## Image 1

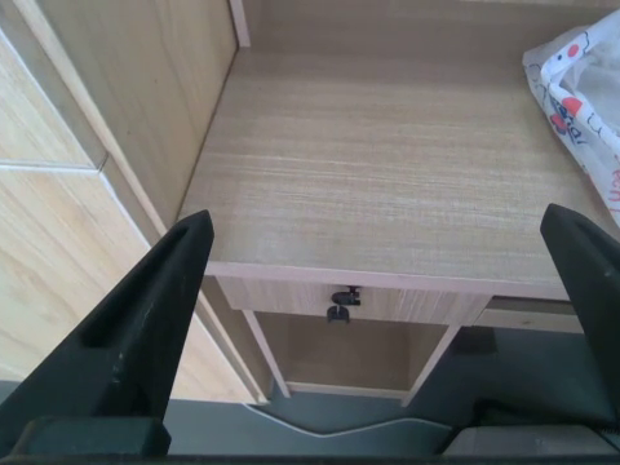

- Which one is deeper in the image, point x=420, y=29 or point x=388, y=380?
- The farther one is point x=388, y=380.
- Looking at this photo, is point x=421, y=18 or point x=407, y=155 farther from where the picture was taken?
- Point x=421, y=18 is more distant.
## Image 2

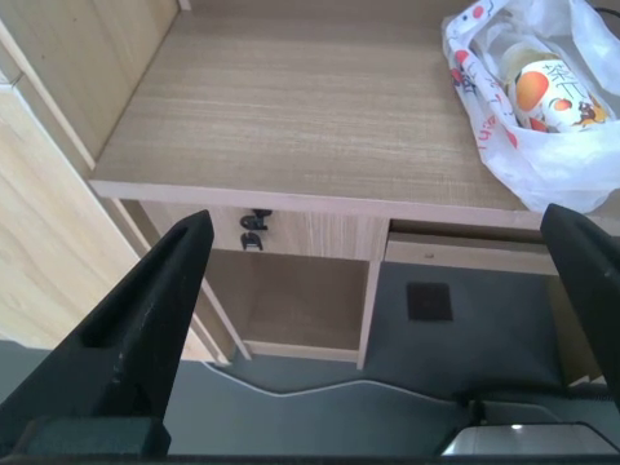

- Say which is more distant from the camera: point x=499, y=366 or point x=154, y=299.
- Point x=499, y=366.
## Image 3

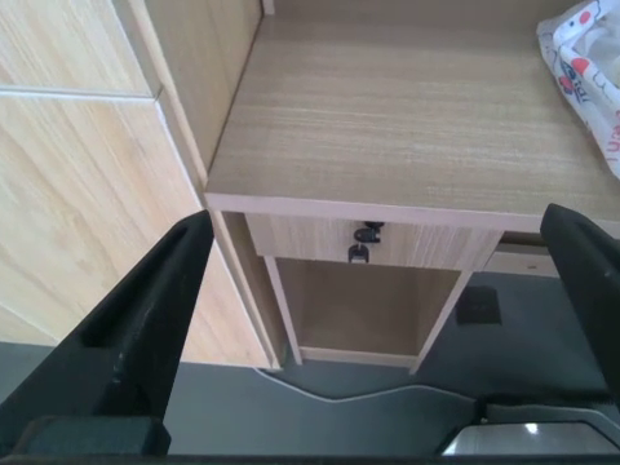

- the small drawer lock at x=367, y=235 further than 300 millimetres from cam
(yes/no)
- yes
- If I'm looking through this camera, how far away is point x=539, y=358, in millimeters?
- Estimated at 1017 millimetres.
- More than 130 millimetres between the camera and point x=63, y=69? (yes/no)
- yes
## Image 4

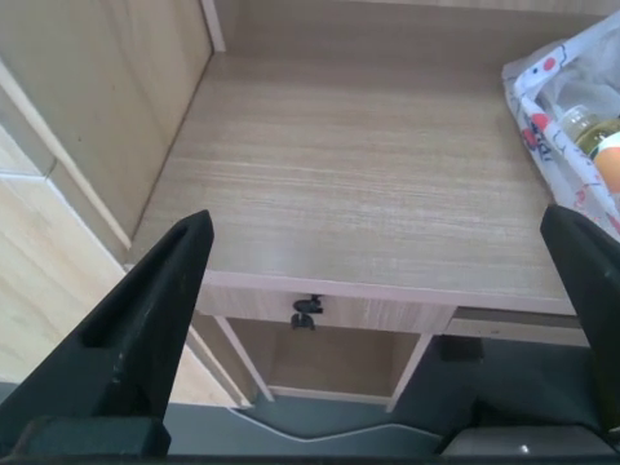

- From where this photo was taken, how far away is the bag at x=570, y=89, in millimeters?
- The bag at x=570, y=89 sits about 496 millimetres away.
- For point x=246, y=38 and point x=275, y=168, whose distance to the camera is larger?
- I think point x=246, y=38.
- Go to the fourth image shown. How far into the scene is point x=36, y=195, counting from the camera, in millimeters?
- About 327 millimetres.
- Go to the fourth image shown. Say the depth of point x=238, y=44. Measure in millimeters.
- 582 millimetres, roughly.
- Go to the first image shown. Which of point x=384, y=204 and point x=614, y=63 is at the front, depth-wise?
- Point x=384, y=204 is the nearer one.
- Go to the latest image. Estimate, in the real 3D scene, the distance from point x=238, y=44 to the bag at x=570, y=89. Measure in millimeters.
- roughly 418 millimetres
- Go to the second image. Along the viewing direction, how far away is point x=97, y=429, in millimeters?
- Roughly 67 millimetres from the viewpoint.
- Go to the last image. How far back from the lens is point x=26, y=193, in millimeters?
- I'd say 325 millimetres.
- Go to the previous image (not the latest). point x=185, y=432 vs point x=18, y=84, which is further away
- That would be point x=185, y=432.
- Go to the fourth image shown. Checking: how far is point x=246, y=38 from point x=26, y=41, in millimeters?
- It's about 360 millimetres.
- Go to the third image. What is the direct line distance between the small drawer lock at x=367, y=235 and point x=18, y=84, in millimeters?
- Somewhere around 324 millimetres.
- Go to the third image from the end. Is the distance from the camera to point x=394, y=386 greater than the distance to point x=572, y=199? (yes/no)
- yes
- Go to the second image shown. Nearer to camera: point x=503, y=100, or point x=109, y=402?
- Closer: point x=109, y=402
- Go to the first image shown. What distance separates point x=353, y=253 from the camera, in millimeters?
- Somewhere near 389 millimetres.
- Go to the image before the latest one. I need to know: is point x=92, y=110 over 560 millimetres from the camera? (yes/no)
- no
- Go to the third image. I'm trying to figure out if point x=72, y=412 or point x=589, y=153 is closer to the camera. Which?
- Point x=72, y=412 is nearer.
